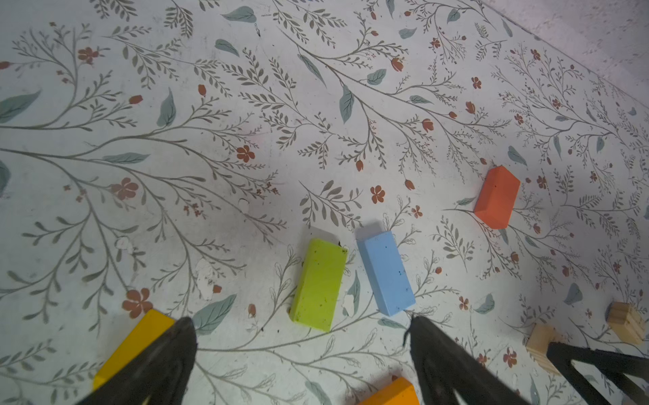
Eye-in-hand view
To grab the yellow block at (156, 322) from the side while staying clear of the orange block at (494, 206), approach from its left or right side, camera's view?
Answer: left
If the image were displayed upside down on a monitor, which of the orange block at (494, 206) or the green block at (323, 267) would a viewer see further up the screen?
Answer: the green block
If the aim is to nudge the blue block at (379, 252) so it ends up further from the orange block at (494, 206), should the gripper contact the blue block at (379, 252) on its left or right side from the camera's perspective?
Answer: right
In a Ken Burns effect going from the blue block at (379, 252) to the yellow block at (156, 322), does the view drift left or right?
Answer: left
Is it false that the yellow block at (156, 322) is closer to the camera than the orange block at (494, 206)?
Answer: no
